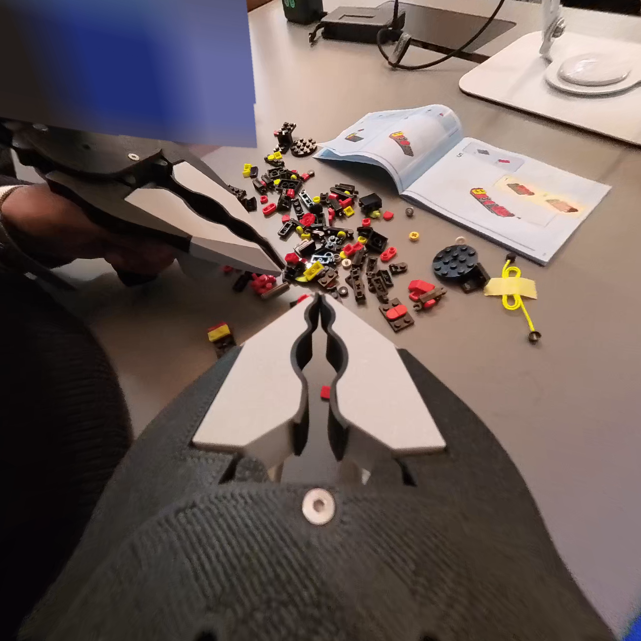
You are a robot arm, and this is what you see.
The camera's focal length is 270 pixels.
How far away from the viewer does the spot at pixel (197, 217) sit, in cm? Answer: The camera is 17.5 cm from the spot at pixel (197, 217).
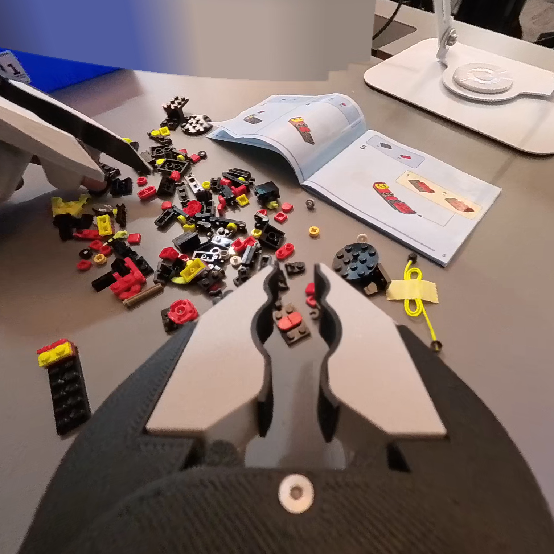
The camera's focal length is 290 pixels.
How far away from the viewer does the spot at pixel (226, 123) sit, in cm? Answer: The camera is 30.5 cm from the spot at pixel (226, 123).
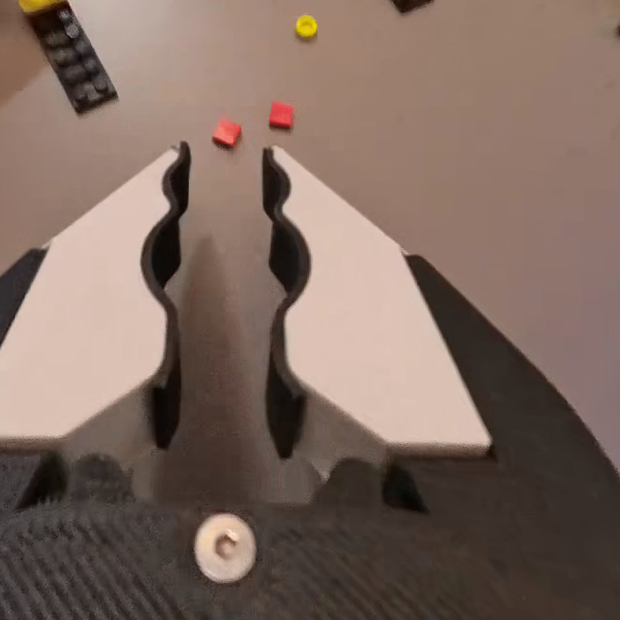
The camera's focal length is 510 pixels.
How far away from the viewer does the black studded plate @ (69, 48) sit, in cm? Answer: The camera is 15.7 cm from the black studded plate @ (69, 48).
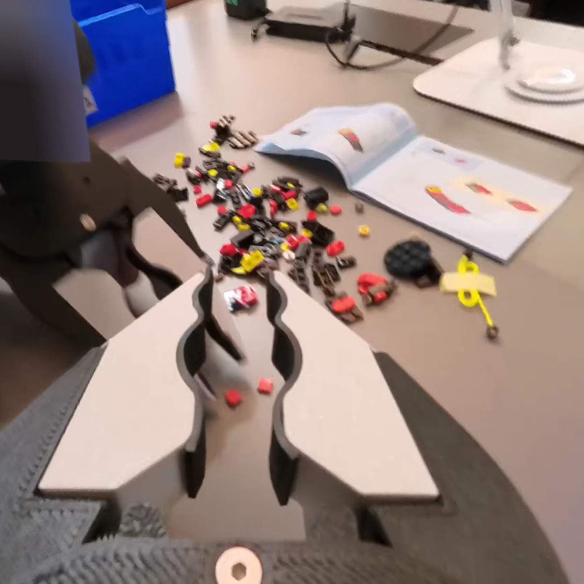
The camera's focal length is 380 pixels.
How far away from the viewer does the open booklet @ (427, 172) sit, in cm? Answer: The camera is 35.8 cm from the open booklet @ (427, 172).
